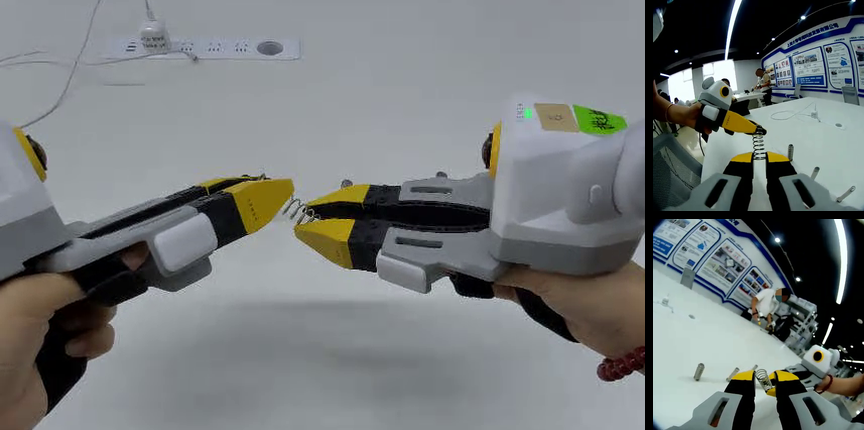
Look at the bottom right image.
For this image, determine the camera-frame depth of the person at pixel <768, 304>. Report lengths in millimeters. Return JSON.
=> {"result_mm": 1627}
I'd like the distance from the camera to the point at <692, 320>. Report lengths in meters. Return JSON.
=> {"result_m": 0.358}
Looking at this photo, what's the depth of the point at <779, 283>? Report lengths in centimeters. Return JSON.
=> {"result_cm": 288.0}
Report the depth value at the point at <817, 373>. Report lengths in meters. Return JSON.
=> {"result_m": 0.159}
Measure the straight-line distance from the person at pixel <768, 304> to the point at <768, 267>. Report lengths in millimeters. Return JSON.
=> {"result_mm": 1470}
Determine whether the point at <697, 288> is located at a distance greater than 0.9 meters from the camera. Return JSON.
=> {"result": true}
